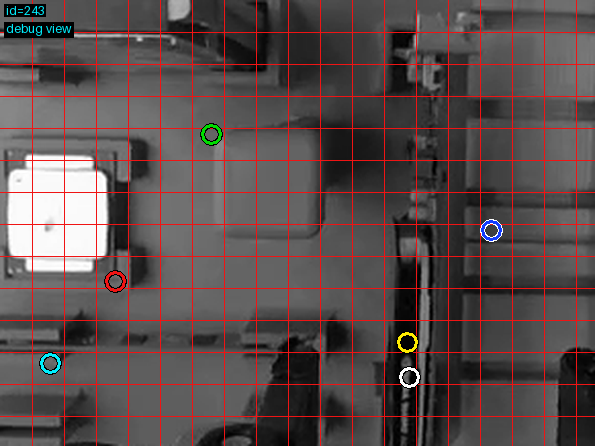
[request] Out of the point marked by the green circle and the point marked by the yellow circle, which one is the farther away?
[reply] The point marked by the green circle
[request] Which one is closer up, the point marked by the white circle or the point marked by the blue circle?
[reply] The point marked by the white circle
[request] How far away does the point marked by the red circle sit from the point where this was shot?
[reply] 36.1 cm
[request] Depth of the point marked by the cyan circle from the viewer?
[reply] 35.5 cm
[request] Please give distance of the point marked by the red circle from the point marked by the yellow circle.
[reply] 13.8 cm
